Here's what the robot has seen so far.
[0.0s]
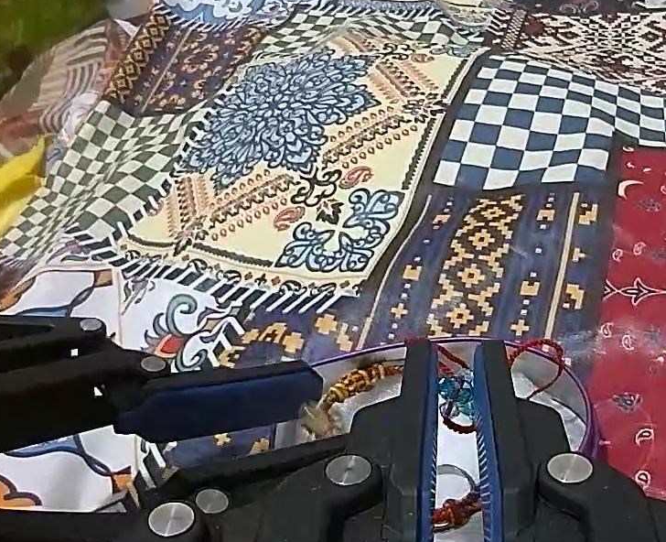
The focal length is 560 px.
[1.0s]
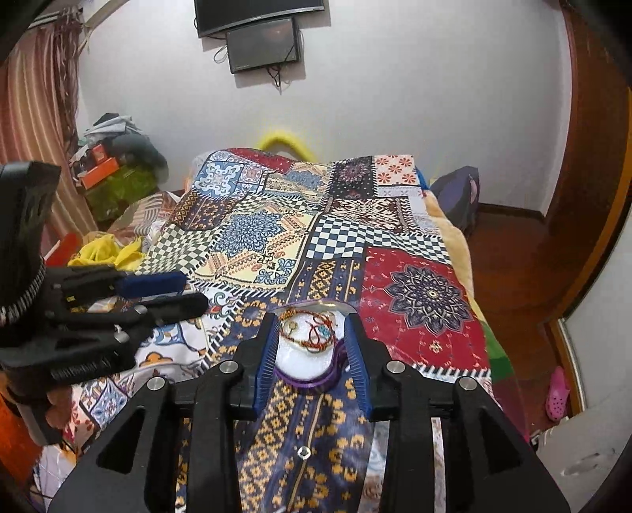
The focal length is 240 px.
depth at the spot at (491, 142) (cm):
108.4
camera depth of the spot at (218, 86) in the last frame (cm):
111.8
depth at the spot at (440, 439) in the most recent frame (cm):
13.9
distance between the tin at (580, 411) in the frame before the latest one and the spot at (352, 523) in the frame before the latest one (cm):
9.2
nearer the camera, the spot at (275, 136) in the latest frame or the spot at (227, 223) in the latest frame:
spot at (227, 223) in the latest frame
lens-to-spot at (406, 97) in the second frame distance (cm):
104.6
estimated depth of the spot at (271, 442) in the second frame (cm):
16.8
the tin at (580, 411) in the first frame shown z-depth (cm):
14.1
